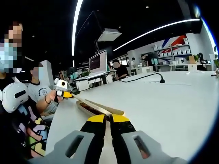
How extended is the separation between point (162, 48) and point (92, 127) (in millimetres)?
5253

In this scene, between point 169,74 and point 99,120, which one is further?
point 169,74

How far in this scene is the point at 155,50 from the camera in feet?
12.189

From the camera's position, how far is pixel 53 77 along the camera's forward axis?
174.80 inches

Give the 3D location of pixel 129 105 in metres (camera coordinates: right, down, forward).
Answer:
(0.074, 0.083, 0.234)

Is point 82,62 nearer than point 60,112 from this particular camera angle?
No

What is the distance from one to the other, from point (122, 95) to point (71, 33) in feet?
10.609

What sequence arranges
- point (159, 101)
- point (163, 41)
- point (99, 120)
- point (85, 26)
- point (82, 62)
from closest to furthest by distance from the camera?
1. point (99, 120)
2. point (159, 101)
3. point (85, 26)
4. point (163, 41)
5. point (82, 62)

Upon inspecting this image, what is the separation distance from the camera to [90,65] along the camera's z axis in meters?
0.927

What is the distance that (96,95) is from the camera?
0.434 m

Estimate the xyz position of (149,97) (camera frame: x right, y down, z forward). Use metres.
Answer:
(0.159, 0.063, 0.248)

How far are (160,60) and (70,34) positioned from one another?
5338mm

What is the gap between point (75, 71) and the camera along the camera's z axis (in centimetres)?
391.6

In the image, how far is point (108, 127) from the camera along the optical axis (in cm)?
14.7

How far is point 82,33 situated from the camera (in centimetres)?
80.9

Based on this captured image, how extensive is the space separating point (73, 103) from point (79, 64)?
5320mm

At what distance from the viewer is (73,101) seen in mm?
390
